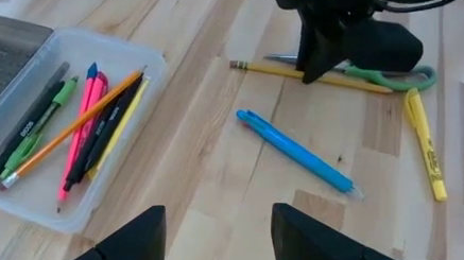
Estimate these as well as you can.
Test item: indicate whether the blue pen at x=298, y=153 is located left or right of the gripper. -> right
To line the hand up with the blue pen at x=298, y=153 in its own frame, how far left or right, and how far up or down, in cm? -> right: 9.6 and down: 5.2
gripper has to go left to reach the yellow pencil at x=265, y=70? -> Nope.
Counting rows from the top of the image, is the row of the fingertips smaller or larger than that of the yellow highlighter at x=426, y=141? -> Larger.
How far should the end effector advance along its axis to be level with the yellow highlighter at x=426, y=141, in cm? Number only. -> 23.8
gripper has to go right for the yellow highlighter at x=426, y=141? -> Yep.
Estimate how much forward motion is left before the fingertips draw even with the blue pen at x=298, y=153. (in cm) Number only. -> 22.2
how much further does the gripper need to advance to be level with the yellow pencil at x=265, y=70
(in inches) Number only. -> 12.8
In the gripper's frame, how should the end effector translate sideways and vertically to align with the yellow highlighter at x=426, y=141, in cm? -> right: 23.1 and down: 4.4
